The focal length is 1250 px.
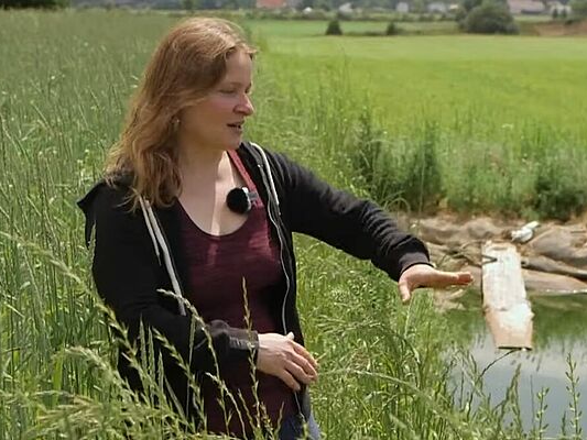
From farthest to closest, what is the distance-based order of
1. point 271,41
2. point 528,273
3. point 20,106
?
point 271,41
point 528,273
point 20,106

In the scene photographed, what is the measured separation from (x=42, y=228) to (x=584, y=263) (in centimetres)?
705

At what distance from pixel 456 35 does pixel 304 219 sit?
36025 mm

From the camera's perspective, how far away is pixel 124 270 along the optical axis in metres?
2.35

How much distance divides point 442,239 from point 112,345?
24.4ft

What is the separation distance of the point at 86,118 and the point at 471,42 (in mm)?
28802

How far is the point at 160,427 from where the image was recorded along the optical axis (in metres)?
1.86

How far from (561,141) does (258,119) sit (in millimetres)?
5148

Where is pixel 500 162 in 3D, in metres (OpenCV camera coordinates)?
(1.83, -0.51, 11.10)

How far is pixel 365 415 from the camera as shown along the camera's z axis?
3379 mm

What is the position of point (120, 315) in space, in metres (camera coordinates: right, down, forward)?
(-0.33, 0.18, 2.35)

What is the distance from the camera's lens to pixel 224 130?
96.9 inches

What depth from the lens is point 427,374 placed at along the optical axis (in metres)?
2.51

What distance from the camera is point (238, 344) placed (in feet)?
7.54

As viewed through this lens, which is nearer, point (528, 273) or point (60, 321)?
point (60, 321)

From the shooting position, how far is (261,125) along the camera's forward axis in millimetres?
7084

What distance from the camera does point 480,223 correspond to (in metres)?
10.3

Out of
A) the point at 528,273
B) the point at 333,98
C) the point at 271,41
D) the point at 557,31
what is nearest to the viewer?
the point at 528,273

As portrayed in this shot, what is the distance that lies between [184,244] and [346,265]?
9.11 feet

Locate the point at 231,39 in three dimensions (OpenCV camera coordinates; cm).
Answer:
(-12, -36, 246)

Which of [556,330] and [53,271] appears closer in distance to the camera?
[53,271]

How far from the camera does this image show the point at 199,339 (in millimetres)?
2295

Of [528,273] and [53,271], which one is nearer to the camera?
[53,271]
